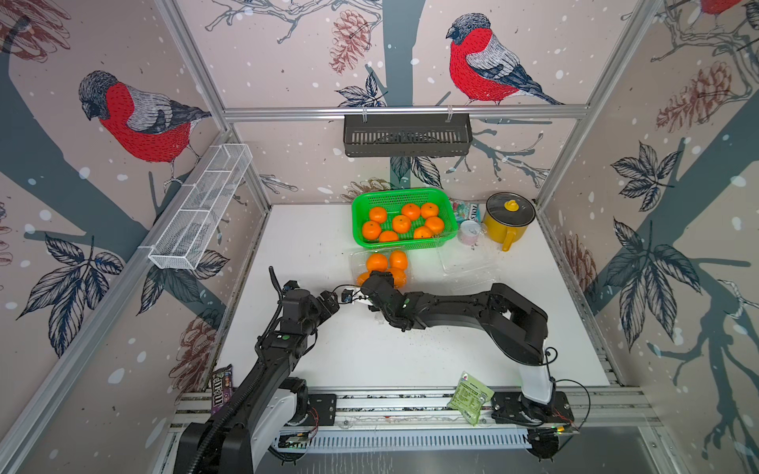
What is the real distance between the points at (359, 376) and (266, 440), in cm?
32.0
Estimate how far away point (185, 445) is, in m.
0.404
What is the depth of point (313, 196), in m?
1.250
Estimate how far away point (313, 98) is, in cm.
92.8
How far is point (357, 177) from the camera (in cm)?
117.9
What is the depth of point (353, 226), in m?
1.037
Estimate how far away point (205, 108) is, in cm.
89.1
